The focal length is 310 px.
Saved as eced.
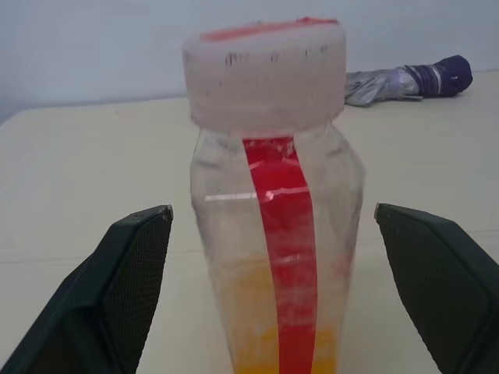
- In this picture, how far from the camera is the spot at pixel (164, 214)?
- about 97 millimetres
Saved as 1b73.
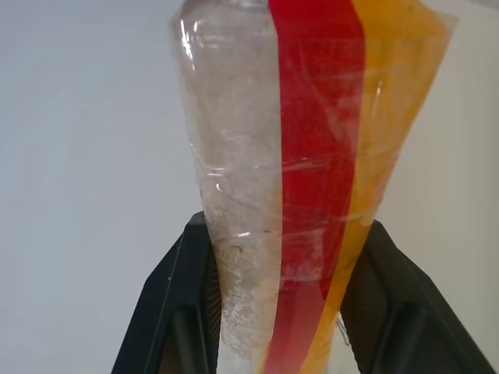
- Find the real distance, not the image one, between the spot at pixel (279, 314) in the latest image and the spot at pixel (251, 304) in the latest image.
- about 7 millimetres
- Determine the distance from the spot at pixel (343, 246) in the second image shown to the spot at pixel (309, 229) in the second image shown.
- about 9 millimetres
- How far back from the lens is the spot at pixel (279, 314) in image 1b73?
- about 77 millimetres
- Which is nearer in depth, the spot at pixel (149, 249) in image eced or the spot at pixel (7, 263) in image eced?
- the spot at pixel (149, 249) in image eced
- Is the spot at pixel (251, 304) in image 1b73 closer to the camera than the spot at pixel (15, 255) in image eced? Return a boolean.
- true
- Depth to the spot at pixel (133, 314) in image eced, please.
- about 68 millimetres
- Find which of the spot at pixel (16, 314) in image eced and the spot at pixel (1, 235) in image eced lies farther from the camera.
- the spot at pixel (1, 235) in image eced
